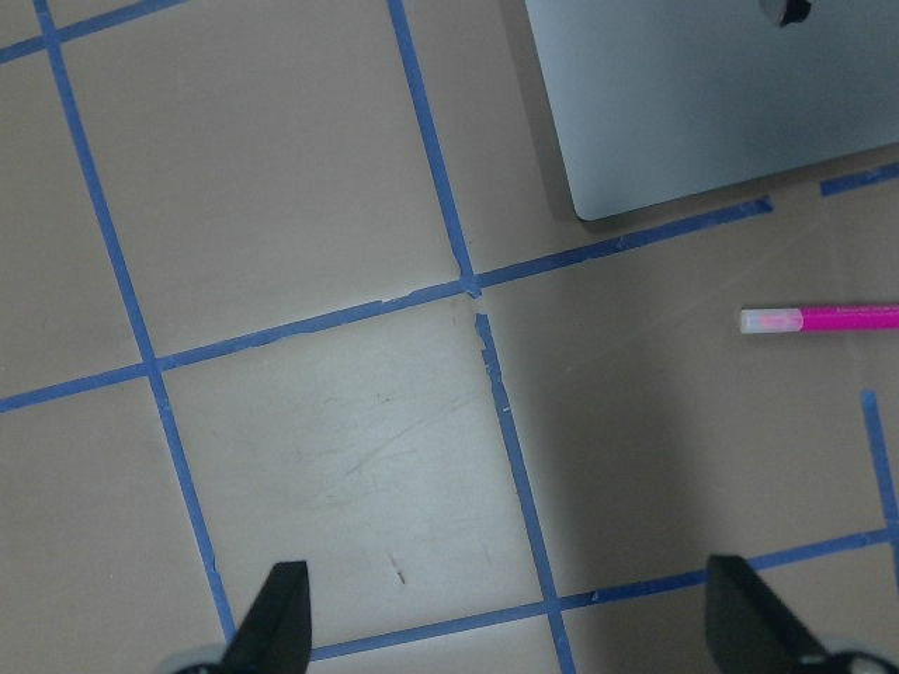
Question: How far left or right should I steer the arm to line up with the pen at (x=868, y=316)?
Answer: Right 25.8 cm.

